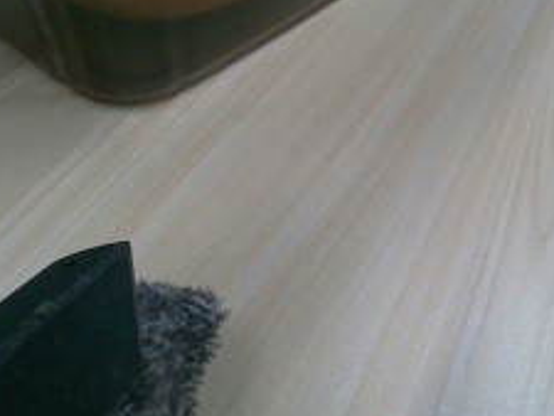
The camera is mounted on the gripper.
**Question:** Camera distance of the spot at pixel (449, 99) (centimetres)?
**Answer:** 22.3

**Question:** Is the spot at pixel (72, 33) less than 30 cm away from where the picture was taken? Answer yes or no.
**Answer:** yes

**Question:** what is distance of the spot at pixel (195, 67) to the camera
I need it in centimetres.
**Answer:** 21.1

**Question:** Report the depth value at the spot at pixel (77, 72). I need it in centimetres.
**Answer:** 20.0

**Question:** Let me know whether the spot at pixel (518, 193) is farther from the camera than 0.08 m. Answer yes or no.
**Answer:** yes

